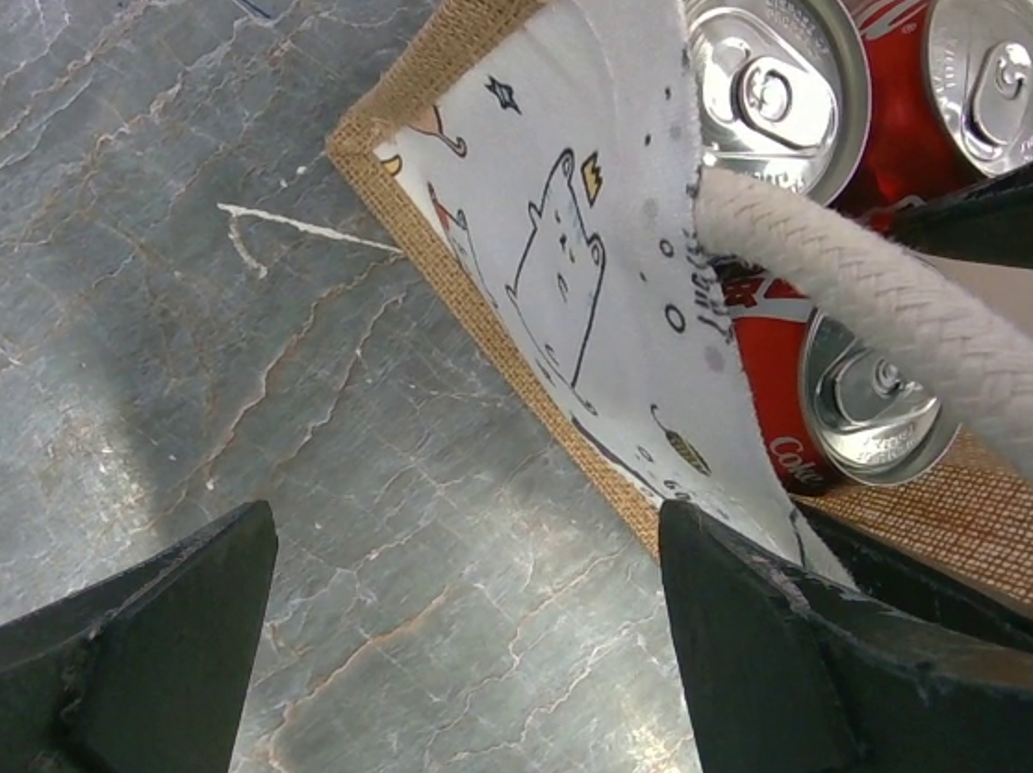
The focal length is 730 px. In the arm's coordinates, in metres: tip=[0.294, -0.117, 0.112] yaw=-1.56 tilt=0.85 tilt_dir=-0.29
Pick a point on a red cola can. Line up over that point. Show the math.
Red cola can: at (839, 414)
Where the gripper would land: (369, 454)
Gap right in the image ≈ 0.083 m
Gap up in the image ≈ 0.018 m
Image right, in the arm's axes = (cos(yaw), sin(yaw)) = (cos(-1.56), sin(-1.56)) = (0.011, -1.000)
Image up, in the arm's axes = (-sin(yaw), cos(yaw)) = (1.000, 0.011)
Move = gap right × image right + gap up × image up = 0.083 × (0.011, -1.000) + 0.018 × (1.000, 0.011) = (0.019, -0.083) m
Goal = tip + move = (0.294, -0.117) + (0.019, -0.083) = (0.313, -0.200) m
Length of the move = √(0.019² + (-0.083)²) = 0.085 m
Lined up before the move (within 0.02 m)? 0.085 ≥ 0.02, so no
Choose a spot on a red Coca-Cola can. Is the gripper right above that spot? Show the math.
Red Coca-Cola can: at (957, 47)
Where the gripper would land: (369, 454)
Gap right in the image ≈ 0.114 m
Gap up in the image ≈ 0.101 m
Image right, in the arm's axes = (cos(yaw), sin(yaw)) = (cos(-1.56), sin(-1.56)) = (0.011, -1.000)
Image up, in the arm's axes = (-sin(yaw), cos(yaw)) = (1.000, 0.011)
Move = gap right × image right + gap up × image up = 0.114 × (0.011, -1.000) + 0.101 × (1.000, 0.011) = (0.102, -0.113) m
Goal = tip + move = (0.294, -0.117) + (0.102, -0.113) = (0.396, -0.230) m
Length of the move = √(0.102² + (-0.113)²) = 0.152 m
Lined up (within 0.02 m)? 0.152 ≥ 0.02, so no
